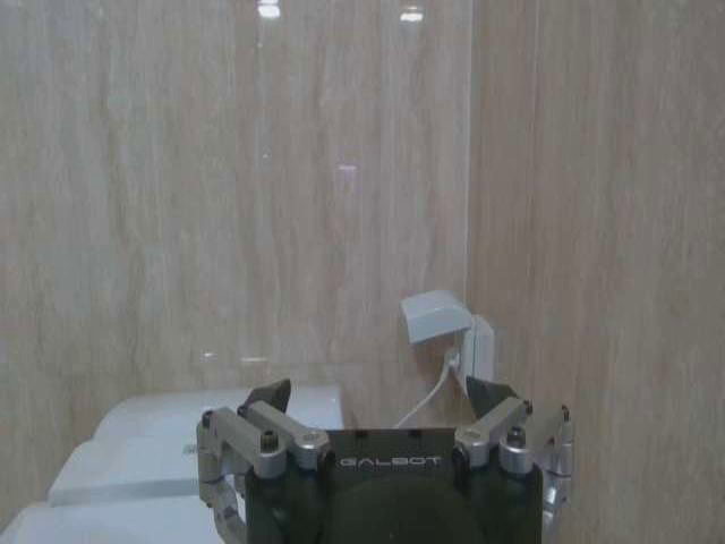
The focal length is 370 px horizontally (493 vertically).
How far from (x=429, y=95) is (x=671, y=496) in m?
0.623

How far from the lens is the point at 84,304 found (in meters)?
0.739

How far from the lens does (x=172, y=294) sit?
745 mm

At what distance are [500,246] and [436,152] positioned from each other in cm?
21.5

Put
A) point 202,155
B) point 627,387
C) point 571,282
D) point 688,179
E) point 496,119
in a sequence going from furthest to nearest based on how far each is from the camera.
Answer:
point 202,155 > point 496,119 > point 571,282 > point 627,387 > point 688,179

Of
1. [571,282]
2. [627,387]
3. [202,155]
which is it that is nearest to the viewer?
[627,387]

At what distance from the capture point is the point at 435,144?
761 millimetres

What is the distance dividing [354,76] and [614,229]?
52.5 centimetres

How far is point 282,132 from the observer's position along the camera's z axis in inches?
28.64

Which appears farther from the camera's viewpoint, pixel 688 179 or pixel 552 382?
pixel 552 382

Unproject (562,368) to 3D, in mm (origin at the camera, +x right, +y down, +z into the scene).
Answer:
(254, 90, 471)

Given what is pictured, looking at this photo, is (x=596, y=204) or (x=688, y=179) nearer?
(x=688, y=179)

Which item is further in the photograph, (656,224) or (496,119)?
(496,119)

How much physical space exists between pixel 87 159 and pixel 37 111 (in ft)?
0.374

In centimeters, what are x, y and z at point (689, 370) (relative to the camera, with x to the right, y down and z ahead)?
(26.8, 5.9, 30.0)

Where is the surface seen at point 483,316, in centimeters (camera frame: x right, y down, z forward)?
(22.7, 5.9, 70.8)

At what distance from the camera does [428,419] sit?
31.81 inches

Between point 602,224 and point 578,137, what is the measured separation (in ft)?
0.300

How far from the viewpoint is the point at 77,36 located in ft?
2.296

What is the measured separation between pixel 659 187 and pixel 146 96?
2.661 ft

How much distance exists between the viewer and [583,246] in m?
0.427

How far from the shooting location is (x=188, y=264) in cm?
74.0

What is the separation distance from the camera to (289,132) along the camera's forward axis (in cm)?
72.9
